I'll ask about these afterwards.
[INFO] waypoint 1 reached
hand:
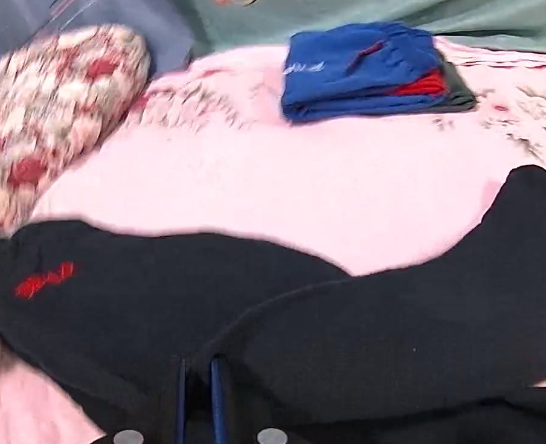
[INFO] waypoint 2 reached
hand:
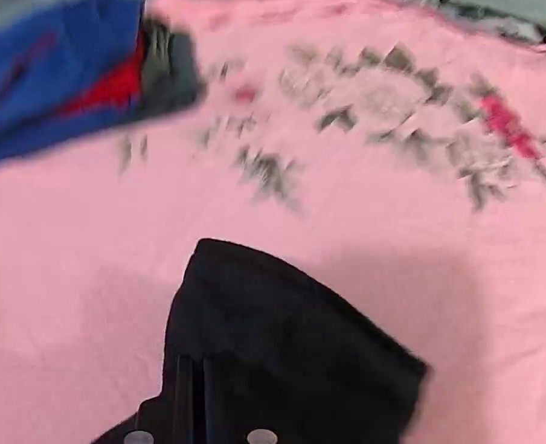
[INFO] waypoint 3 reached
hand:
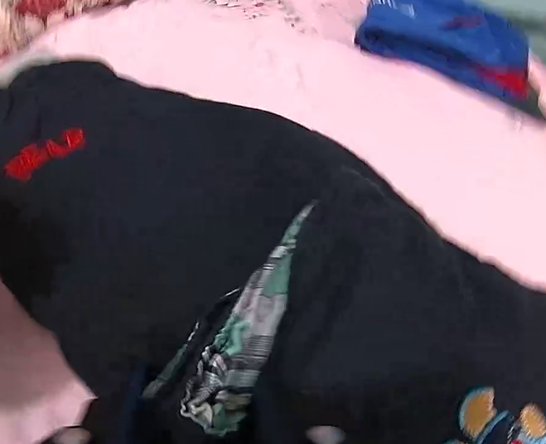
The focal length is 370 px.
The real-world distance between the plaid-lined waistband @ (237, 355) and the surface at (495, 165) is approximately 29.1cm.
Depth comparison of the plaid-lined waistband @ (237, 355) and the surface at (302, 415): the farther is the plaid-lined waistband @ (237, 355).
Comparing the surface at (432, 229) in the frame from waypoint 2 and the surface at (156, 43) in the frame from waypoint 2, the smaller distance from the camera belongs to the surface at (432, 229) in the frame from waypoint 2.
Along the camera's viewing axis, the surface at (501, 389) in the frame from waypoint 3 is 10.4cm out.
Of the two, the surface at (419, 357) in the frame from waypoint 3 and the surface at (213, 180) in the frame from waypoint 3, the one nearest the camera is the surface at (419, 357) in the frame from waypoint 3.
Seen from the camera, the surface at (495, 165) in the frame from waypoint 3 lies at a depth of 28.6cm.
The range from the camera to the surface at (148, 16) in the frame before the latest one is 34.7cm.
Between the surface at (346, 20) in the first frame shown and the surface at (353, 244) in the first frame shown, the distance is 52.6cm.
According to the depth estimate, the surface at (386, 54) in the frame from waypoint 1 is 43.9cm from the camera.
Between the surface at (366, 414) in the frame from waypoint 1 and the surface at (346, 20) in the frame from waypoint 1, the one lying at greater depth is the surface at (346, 20) in the frame from waypoint 1.
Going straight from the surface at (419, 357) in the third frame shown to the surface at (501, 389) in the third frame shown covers 3.7cm.
